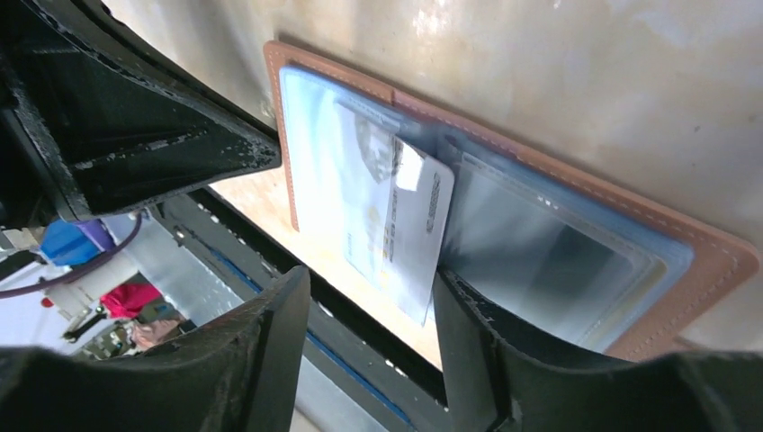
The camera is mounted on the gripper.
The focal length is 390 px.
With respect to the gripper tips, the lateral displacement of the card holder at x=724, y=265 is 9 centimetres right.
